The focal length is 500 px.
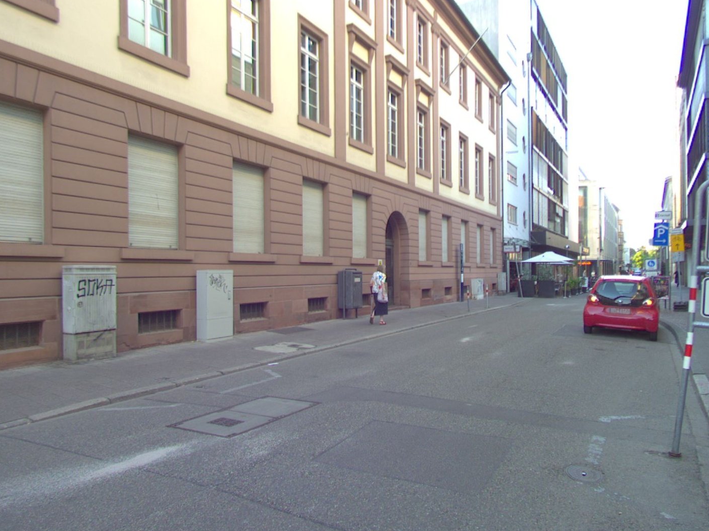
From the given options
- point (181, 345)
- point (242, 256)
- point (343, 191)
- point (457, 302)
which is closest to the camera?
point (181, 345)

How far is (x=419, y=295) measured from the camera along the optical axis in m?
20.8

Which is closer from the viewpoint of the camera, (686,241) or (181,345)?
(181,345)

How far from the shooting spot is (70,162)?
8.37m

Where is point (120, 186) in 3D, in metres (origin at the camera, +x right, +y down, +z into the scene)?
(-4.23, -1.39, 9.14)

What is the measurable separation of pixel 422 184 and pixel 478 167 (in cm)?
906

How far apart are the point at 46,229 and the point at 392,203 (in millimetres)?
12562

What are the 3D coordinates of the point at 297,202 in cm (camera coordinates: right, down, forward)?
(-154, -165, 1373)

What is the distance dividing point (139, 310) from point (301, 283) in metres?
5.14

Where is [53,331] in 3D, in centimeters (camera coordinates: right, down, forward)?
(-479, 101, 802)

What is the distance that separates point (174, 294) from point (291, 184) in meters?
4.76

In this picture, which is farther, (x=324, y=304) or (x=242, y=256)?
(x=324, y=304)

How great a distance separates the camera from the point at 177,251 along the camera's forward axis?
10.2 meters

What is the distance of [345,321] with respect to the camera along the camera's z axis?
49.0 feet

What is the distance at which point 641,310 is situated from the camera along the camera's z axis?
11.6 metres

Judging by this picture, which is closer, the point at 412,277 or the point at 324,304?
the point at 324,304

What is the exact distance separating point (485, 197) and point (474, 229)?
3.06 meters

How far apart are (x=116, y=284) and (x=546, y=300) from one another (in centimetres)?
2303

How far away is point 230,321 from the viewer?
10920mm

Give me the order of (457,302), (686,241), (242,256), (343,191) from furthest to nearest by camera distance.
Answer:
1. (457,302)
2. (686,241)
3. (343,191)
4. (242,256)

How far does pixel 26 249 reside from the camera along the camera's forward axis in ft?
25.4

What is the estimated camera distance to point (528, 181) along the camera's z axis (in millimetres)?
39990

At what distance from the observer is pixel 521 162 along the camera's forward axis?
125ft
